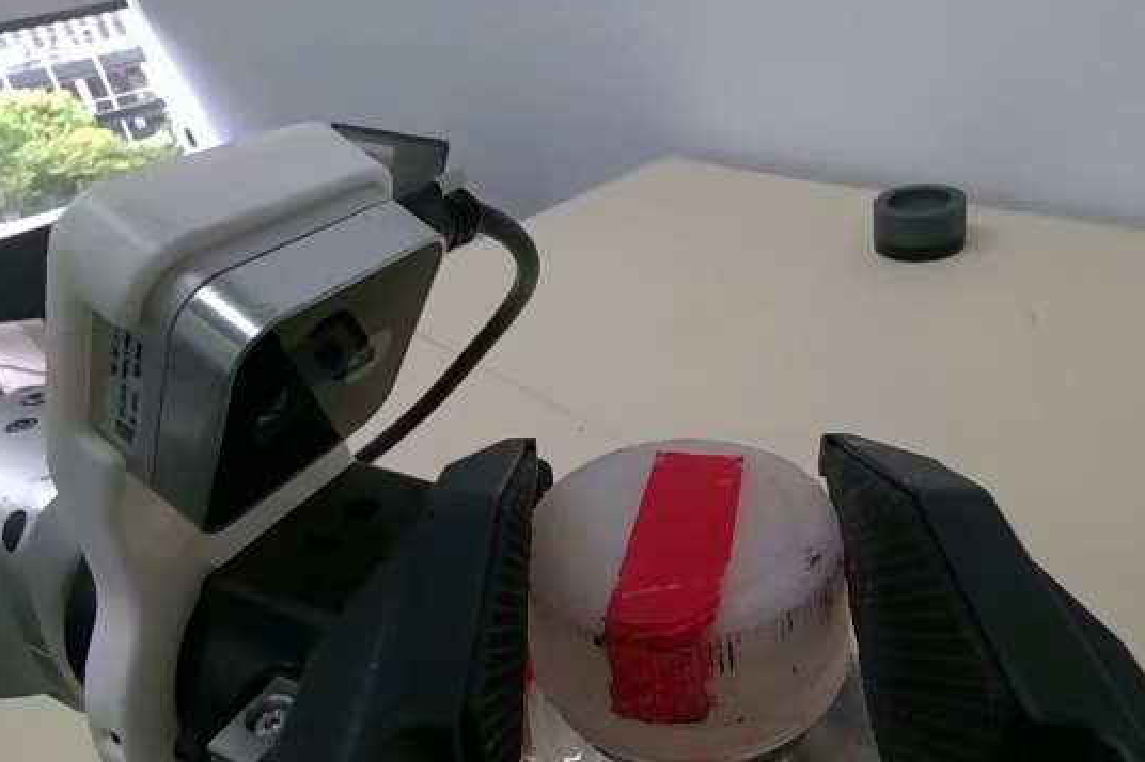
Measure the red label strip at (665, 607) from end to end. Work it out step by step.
True size ≈ 3.2 cm
Opposite edges: (650, 722), (686, 453)
Size in pixels = sqrt((686 - 650)^2 + (722 - 453)^2) = 271 px
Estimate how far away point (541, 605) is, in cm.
9.0
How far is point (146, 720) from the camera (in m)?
0.137
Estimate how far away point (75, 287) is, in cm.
10.3
